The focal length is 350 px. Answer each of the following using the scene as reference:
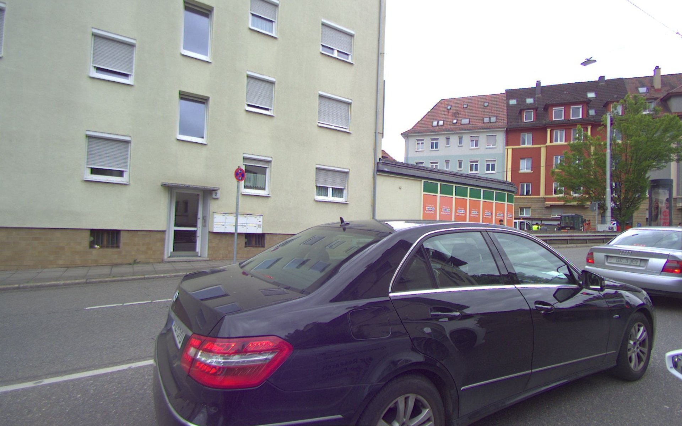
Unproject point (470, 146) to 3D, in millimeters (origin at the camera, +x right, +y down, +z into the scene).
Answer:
(18169, -9565, 49952)

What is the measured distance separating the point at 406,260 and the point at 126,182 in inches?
399

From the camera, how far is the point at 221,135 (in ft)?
39.7

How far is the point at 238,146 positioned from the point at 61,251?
5942mm

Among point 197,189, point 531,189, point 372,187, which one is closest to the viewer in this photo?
point 197,189

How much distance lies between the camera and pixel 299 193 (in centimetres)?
1372

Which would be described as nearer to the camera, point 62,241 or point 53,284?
point 53,284

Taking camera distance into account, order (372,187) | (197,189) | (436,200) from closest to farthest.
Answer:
1. (197,189)
2. (372,187)
3. (436,200)

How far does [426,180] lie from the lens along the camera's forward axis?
17496 mm

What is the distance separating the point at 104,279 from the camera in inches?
328

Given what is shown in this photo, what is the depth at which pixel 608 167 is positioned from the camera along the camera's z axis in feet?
89.4

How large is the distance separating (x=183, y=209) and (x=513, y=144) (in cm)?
4528

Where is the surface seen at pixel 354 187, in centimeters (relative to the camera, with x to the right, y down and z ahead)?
(48, -115, 1519)

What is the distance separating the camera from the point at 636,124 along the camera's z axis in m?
23.4

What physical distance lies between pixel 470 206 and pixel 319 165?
965 cm

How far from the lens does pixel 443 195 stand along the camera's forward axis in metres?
18.2

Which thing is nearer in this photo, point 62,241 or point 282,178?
point 62,241

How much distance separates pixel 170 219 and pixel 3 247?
4.06 meters

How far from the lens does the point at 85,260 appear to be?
396 inches

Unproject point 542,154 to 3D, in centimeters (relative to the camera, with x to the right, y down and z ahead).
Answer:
(2657, -775, 4659)

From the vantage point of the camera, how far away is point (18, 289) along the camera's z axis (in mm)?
7319

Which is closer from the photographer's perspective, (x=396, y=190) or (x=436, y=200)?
(x=396, y=190)

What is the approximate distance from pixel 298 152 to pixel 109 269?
7309mm
